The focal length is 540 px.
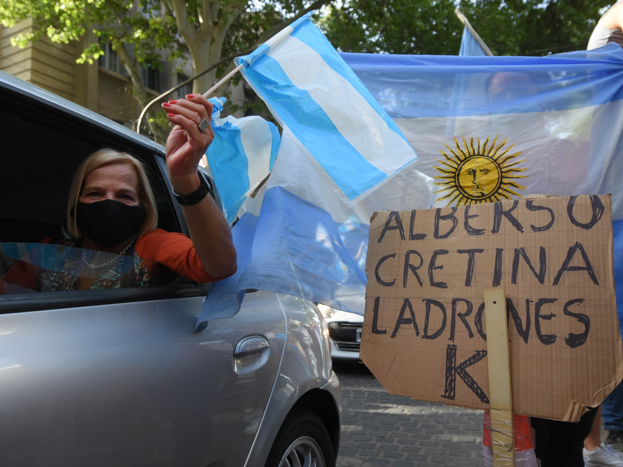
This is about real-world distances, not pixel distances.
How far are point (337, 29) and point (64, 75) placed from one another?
693 cm

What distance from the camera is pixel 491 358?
1501mm

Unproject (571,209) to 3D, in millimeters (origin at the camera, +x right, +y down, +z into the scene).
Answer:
(741, -69, 1519)

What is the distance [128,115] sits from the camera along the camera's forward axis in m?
15.2

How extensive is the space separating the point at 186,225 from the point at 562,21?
16.1 meters

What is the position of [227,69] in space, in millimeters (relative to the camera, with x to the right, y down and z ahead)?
(-2030, -3960, 12986)

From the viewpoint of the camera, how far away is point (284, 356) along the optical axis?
215cm

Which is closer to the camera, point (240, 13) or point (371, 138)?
point (371, 138)

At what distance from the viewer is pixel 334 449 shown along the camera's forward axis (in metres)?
2.68

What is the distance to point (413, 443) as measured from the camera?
415 cm

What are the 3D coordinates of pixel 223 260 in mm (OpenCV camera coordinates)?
(-274, 86, 1682)

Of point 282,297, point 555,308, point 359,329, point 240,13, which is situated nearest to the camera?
point 555,308

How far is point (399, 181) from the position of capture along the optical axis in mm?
2244

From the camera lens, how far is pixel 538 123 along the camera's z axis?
2140mm

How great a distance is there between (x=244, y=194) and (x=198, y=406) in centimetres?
82

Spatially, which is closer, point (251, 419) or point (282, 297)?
point (251, 419)

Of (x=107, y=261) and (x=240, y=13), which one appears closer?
(x=107, y=261)

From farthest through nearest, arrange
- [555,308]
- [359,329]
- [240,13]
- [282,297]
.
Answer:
1. [240,13]
2. [359,329]
3. [282,297]
4. [555,308]

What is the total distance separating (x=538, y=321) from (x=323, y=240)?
784 millimetres

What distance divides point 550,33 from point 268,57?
16068mm

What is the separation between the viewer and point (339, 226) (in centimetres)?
208

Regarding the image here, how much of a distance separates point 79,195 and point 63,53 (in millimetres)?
13128

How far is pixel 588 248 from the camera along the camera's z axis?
148cm
